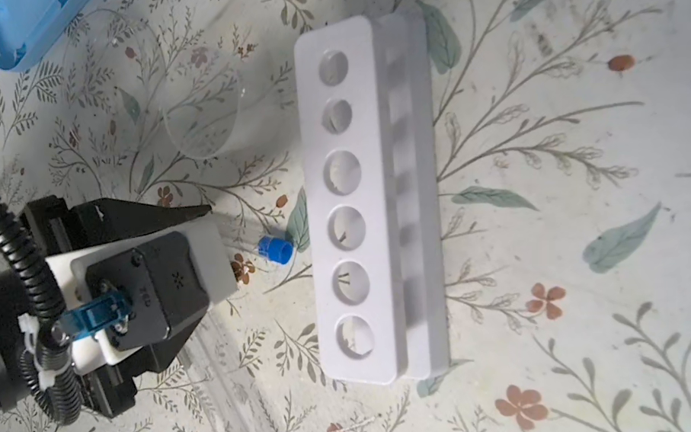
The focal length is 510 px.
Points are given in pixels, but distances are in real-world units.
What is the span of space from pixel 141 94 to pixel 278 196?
0.422 ft

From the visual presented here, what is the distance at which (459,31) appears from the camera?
0.243 metres

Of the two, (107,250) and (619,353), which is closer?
(107,250)

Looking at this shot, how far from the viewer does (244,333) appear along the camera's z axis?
307 millimetres

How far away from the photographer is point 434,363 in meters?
0.244

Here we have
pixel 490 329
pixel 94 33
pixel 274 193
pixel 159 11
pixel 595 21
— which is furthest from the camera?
pixel 94 33

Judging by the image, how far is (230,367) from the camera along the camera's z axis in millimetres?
314

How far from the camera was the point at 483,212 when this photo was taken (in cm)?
24.2

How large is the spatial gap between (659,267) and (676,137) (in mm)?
45

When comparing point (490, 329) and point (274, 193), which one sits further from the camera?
point (274, 193)

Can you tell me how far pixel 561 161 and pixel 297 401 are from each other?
179 millimetres

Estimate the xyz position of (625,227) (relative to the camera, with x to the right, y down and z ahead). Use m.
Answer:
(0.105, 0.005, 0.219)

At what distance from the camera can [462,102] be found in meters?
0.244

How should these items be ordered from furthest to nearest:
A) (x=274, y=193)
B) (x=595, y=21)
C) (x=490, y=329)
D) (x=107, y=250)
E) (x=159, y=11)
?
1. (x=159, y=11)
2. (x=274, y=193)
3. (x=490, y=329)
4. (x=595, y=21)
5. (x=107, y=250)

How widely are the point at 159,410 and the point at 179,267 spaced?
222 millimetres

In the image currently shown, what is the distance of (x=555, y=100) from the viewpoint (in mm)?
228

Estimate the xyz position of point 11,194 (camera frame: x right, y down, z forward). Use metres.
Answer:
(-0.298, -0.018, 0.416)

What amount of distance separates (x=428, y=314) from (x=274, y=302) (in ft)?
0.317

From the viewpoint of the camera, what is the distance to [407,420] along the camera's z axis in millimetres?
263

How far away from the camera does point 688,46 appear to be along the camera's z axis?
209 mm

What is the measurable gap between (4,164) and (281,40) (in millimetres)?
303

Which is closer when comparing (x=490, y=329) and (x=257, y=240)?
(x=490, y=329)

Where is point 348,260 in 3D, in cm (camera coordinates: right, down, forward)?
(0.0, 1.8, 21.9)
